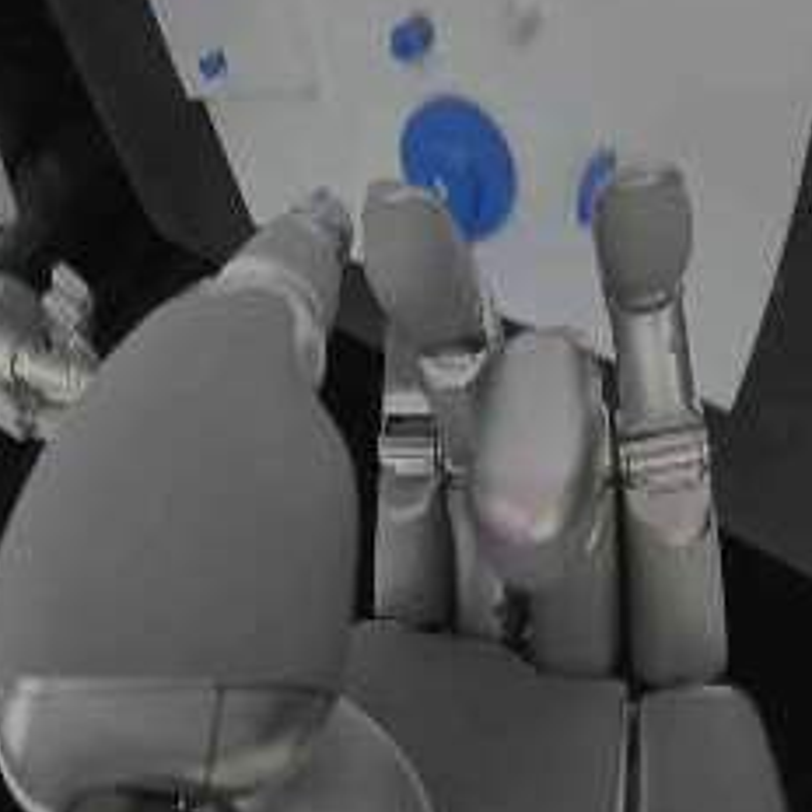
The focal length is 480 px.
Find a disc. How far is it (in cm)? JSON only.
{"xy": [453, 159], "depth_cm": 20.5}
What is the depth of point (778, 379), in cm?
17.4
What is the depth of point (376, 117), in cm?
24.4
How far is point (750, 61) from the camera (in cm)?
11.5
